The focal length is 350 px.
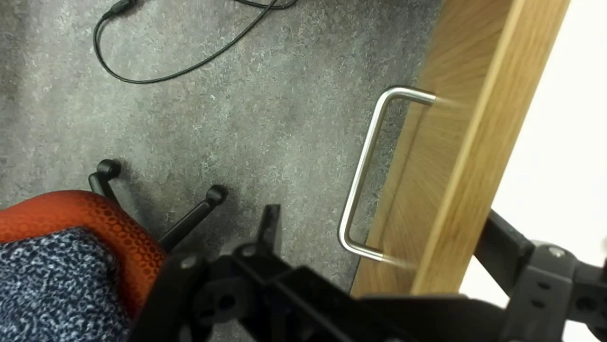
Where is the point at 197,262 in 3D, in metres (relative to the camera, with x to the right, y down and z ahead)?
(-0.033, 0.028, 0.108)

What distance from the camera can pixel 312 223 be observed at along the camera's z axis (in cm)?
103.0

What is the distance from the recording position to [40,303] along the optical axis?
509 millimetres

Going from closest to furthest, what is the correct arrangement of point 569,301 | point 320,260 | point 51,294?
point 569,301 → point 51,294 → point 320,260

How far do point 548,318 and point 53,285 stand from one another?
0.629 metres

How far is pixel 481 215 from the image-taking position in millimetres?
138

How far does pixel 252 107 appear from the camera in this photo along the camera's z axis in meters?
0.998

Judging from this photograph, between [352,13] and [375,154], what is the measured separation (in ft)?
1.243

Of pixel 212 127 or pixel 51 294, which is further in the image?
pixel 212 127

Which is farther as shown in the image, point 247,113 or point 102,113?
point 102,113

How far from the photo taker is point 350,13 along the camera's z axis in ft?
3.011

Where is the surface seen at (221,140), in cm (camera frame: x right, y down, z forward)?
(-24.7, -9.1, 103.0)

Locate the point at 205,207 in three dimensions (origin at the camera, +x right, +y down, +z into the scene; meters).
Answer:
(-0.283, 0.104, 0.993)

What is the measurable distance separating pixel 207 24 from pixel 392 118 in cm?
57.6

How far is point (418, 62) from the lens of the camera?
2.983ft

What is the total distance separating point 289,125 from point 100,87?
0.591 meters

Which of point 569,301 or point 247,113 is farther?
point 247,113

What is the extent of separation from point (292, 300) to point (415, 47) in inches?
37.01

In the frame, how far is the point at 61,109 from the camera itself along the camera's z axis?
1.086 metres

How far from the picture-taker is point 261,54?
969mm

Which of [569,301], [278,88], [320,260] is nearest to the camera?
[569,301]

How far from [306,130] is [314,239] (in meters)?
0.323

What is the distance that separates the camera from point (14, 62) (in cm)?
108.0
